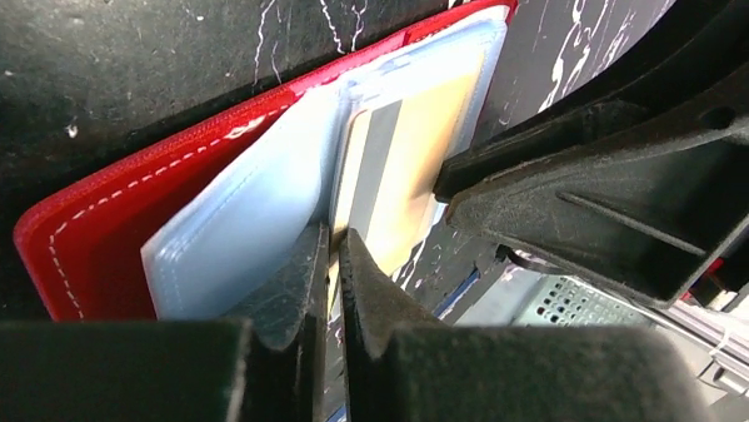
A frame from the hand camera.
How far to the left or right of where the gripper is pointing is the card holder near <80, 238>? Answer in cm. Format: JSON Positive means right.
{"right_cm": -4}
